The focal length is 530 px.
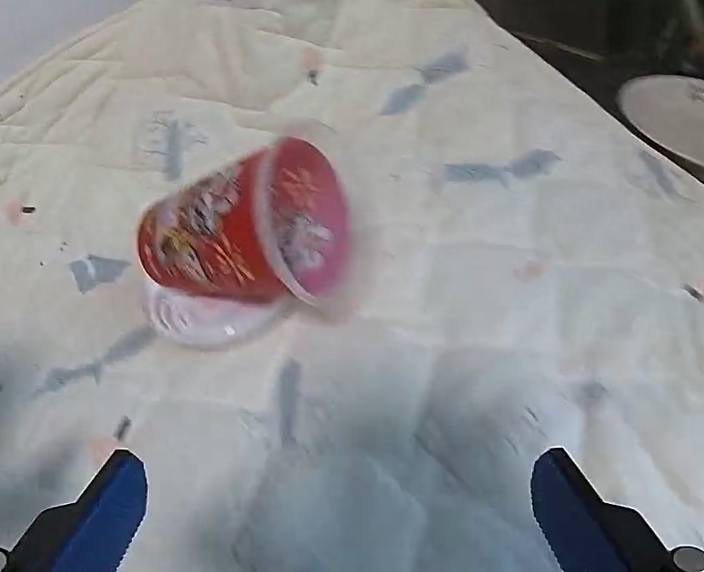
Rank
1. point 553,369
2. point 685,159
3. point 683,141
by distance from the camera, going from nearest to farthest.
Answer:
point 553,369
point 685,159
point 683,141

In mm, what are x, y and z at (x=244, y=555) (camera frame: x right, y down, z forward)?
(-44, 112, 194)

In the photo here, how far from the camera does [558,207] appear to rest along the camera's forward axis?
312 millimetres

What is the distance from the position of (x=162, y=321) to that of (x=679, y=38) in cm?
61.0

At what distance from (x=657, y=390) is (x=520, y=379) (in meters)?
0.068

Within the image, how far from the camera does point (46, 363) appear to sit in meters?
0.295

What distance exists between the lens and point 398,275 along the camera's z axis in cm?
29.6

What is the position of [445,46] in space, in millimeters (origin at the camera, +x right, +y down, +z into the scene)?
(78, -199, 399)

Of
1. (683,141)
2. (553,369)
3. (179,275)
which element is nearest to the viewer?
(553,369)

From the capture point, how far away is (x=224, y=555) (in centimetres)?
19.5

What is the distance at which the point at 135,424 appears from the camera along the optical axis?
0.826 feet

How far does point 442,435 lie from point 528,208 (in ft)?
0.539

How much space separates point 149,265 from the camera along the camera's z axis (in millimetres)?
279

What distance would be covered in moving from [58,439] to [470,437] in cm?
21.9

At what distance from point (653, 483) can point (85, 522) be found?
208 millimetres

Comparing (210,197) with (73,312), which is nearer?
(210,197)

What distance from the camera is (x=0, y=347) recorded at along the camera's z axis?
1.027ft

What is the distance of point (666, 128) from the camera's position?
0.366 m

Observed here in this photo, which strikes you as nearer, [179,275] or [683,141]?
[179,275]

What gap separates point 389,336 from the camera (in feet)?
0.877

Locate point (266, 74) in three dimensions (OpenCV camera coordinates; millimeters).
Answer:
(-65, -164, 378)

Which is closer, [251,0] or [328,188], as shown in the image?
[328,188]

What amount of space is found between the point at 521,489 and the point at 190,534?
0.471 feet
